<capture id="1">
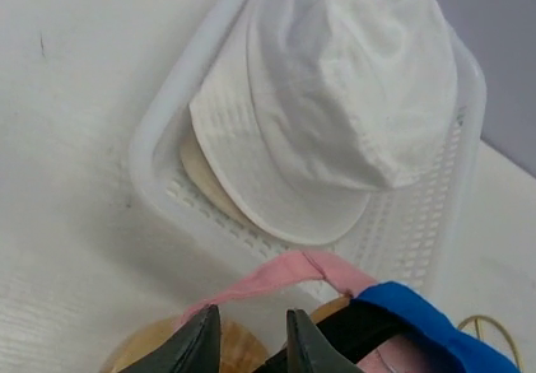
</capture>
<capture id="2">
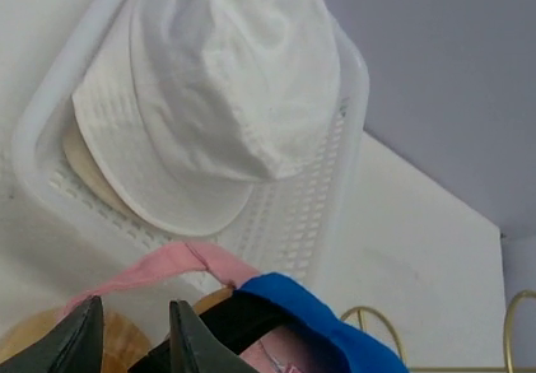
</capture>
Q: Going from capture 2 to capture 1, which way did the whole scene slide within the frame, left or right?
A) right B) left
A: A
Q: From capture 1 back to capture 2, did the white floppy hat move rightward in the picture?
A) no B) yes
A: A
